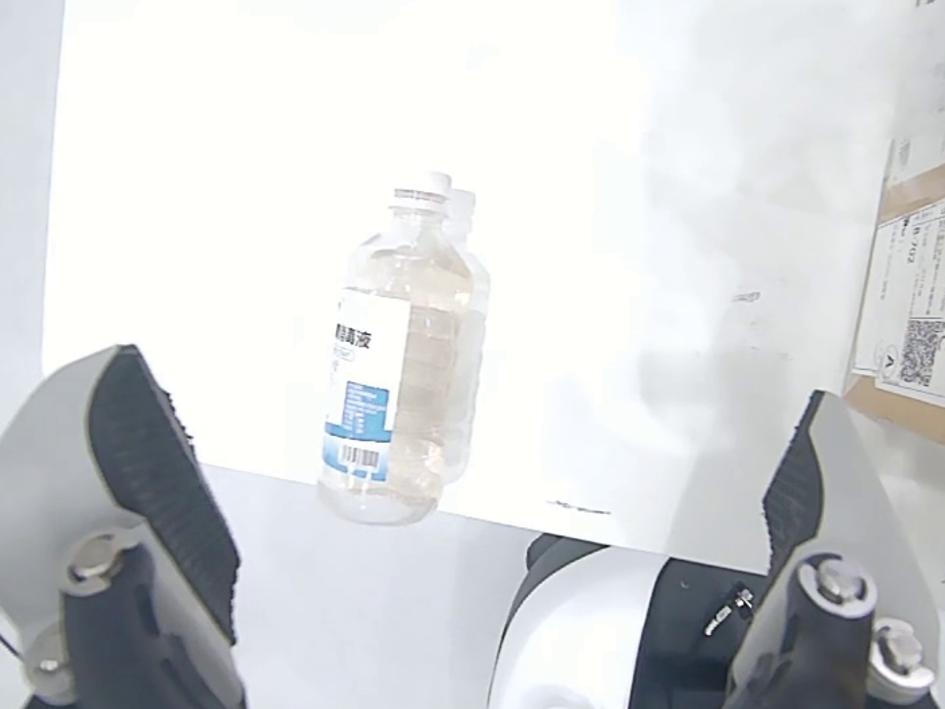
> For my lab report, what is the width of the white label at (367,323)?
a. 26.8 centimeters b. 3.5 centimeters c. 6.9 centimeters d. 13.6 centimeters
b
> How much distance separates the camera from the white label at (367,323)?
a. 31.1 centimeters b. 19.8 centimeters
a
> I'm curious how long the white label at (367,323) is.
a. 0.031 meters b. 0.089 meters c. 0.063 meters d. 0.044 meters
b
